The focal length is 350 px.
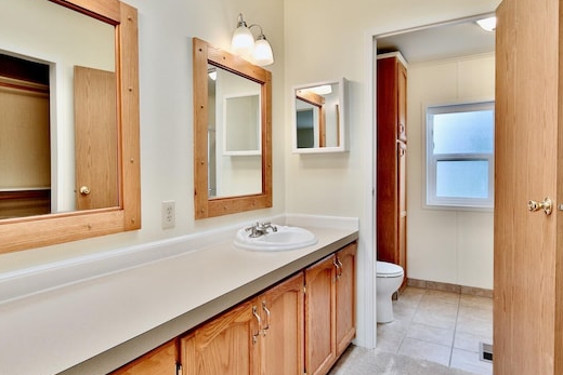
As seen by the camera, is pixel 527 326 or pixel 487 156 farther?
pixel 487 156

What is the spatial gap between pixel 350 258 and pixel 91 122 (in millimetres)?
1648

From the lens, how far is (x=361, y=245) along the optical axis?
7.66 feet

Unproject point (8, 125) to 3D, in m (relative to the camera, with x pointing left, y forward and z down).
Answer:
(0.84, 1.00, -0.19)

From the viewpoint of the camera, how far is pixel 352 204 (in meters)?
2.36

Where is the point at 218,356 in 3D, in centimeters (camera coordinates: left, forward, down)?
(20, 107, 53)

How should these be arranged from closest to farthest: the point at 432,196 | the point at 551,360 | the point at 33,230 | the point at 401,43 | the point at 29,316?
the point at 29,316, the point at 33,230, the point at 551,360, the point at 401,43, the point at 432,196

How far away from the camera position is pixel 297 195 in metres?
2.53

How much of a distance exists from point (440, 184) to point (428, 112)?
2.41 ft

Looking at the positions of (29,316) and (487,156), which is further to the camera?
(487,156)

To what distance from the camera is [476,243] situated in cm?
346

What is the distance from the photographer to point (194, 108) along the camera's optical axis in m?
1.66

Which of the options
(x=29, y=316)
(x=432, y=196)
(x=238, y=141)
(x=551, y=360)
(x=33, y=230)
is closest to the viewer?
(x=29, y=316)

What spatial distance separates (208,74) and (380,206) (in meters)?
2.08

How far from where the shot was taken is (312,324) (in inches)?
67.1

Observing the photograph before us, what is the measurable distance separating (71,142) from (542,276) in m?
1.86

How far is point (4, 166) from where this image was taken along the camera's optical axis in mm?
1000

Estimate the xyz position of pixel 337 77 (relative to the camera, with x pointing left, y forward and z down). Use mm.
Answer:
(-369, 2376, -743)

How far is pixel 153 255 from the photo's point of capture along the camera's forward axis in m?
1.43

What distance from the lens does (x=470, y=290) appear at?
3.49 meters

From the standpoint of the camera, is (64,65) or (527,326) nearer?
(64,65)

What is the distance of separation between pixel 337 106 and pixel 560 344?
5.25 ft

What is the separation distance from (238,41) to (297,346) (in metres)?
1.57
